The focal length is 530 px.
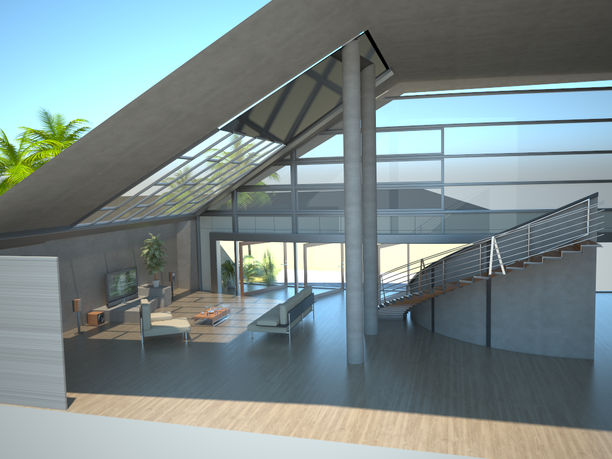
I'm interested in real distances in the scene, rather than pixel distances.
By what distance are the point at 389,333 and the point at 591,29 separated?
27.7 ft

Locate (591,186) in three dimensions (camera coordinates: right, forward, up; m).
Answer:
(8.90, 16.49, 1.33)

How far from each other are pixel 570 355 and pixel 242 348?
749 cm

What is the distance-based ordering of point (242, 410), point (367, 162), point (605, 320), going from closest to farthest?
point (242, 410)
point (367, 162)
point (605, 320)

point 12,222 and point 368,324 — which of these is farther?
point 368,324

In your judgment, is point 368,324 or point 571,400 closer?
point 571,400

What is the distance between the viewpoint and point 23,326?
958 cm

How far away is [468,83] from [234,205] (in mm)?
9025

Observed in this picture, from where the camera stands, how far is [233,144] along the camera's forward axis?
1378cm

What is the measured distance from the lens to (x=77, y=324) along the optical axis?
1452 centimetres

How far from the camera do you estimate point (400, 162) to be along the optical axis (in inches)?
678

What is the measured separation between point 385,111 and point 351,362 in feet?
29.2

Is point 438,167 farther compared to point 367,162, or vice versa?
point 438,167

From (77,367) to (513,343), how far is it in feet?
32.4

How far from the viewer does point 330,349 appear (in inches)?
498

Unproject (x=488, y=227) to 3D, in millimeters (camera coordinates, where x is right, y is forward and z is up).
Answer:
(5817, 16885, 67)

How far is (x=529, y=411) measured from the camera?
9.02m

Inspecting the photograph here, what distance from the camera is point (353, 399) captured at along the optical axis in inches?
381

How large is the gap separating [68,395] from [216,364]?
3.02 m

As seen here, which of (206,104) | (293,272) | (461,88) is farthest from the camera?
(293,272)

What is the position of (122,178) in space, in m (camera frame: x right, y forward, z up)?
(-4.12, 11.89, 1.15)

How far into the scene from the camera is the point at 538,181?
16561 mm

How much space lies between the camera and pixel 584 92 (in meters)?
16.3
